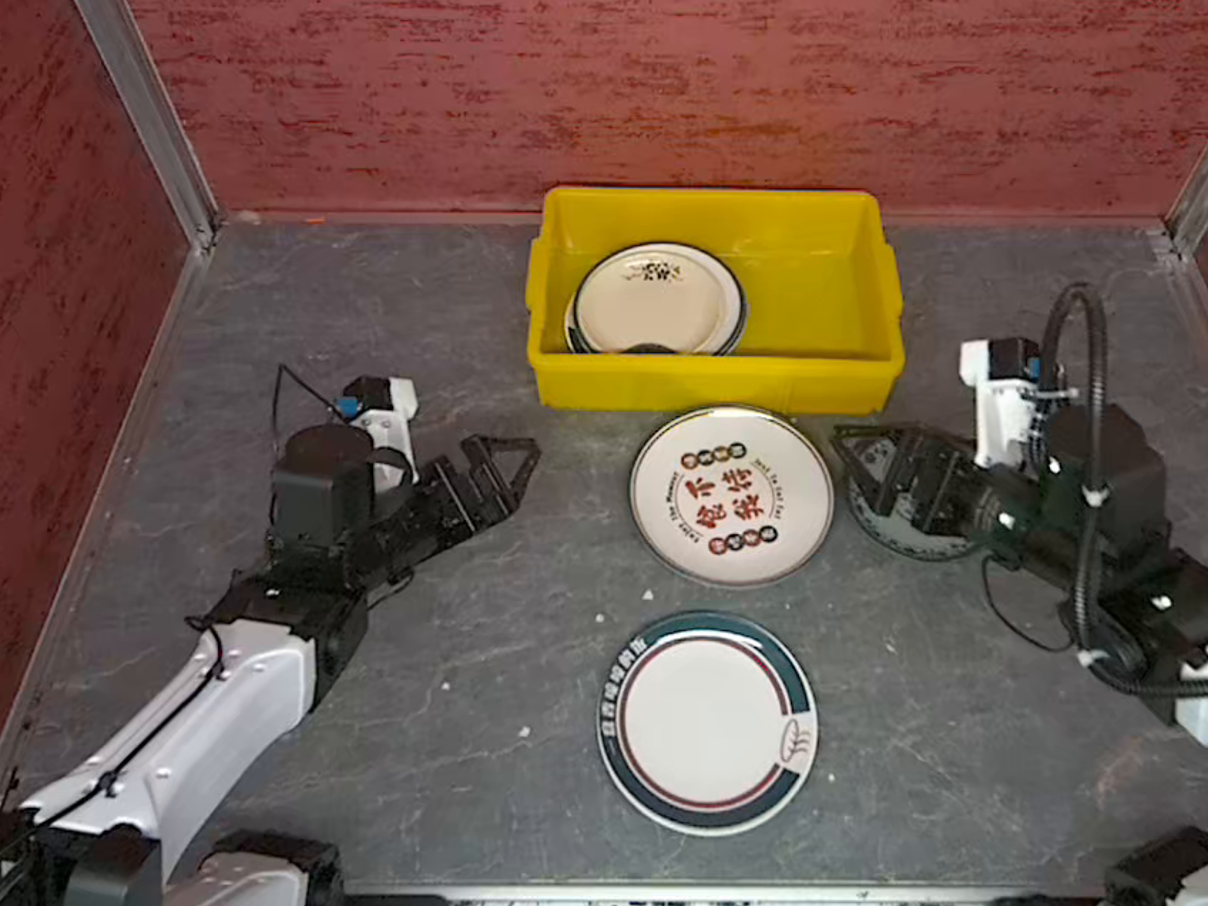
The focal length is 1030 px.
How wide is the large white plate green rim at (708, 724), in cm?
17.9
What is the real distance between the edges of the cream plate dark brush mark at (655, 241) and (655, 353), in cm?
14.2
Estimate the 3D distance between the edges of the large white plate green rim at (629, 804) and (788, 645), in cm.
18.3
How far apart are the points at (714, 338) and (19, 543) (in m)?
0.671
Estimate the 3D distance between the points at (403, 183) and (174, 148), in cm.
25.6
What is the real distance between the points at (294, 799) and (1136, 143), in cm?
110.4
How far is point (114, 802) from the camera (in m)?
0.457
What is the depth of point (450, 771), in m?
0.841
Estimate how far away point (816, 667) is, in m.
0.896
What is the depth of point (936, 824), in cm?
81.9
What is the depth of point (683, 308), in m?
1.095
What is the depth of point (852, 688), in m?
0.885
